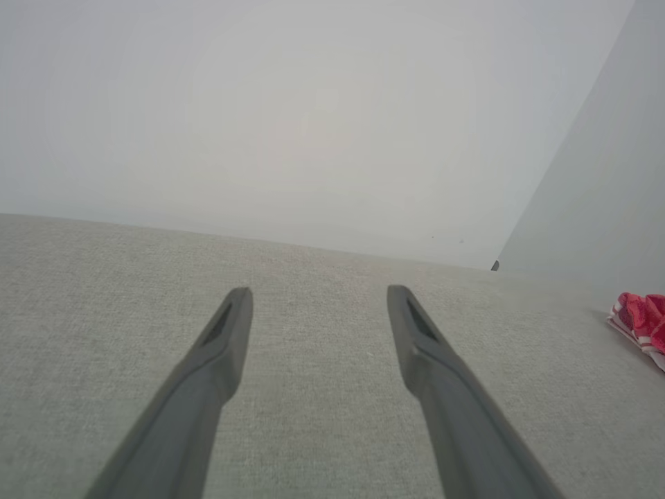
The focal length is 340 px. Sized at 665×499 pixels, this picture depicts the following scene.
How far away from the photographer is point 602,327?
32.5 cm

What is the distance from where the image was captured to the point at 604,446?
0.689 feet

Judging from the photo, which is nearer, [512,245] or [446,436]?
[446,436]

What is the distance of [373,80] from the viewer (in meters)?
0.476

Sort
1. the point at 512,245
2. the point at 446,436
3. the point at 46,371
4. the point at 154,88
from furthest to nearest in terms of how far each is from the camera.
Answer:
the point at 512,245, the point at 154,88, the point at 46,371, the point at 446,436

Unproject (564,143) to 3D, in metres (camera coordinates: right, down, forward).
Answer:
(0.396, -0.180, 0.571)

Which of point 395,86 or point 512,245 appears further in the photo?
point 512,245

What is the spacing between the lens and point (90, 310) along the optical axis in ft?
0.738

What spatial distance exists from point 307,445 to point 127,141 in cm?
47.7

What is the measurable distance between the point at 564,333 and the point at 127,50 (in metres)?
0.580

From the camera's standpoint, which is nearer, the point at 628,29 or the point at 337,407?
the point at 337,407

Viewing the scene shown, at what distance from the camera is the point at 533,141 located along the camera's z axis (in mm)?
580

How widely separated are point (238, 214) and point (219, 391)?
50.6cm

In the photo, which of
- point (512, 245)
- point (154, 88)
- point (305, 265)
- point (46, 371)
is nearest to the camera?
point (46, 371)

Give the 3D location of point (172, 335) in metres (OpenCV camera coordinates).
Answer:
(-0.104, 0.056, 0.219)

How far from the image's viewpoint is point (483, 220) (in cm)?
65.2

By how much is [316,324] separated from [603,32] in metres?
0.612

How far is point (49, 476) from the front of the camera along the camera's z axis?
142 mm

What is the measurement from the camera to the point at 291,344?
0.231m

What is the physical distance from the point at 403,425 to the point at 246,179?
1.414ft

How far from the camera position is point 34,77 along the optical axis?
0.405 m

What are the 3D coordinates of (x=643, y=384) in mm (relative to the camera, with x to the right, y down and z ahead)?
(246, 107, 265)

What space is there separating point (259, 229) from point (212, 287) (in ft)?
1.038
